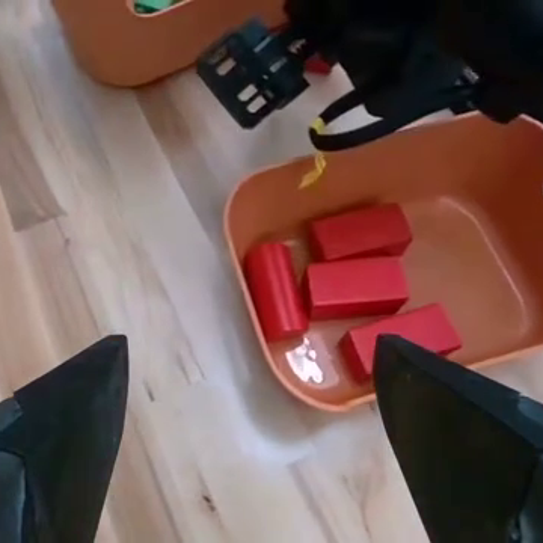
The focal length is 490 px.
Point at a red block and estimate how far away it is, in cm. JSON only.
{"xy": [367, 233], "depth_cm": 32.3}
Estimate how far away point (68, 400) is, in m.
0.07
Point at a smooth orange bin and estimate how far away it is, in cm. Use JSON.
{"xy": [531, 291], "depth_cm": 31.9}
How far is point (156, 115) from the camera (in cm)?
41.3
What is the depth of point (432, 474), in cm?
8.2
